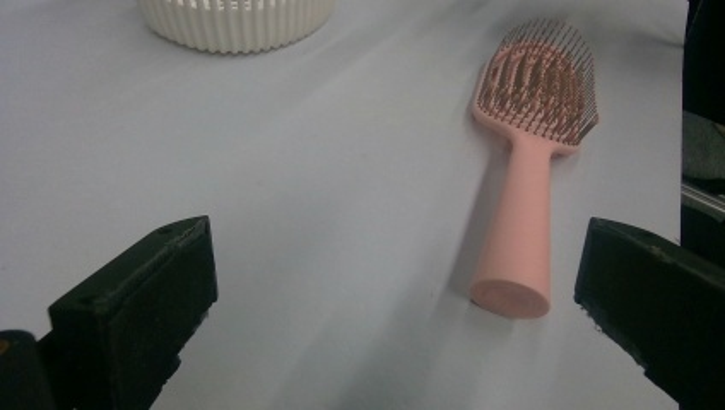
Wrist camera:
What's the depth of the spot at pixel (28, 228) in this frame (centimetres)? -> Around 16.1 centimetres
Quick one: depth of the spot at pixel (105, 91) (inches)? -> Around 8.6 inches
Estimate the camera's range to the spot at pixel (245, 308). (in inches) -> Around 6.0 inches
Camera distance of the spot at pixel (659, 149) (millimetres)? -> Around 256 millimetres
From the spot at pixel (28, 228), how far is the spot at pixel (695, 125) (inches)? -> Around 75.0 inches
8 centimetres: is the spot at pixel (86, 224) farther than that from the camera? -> Yes
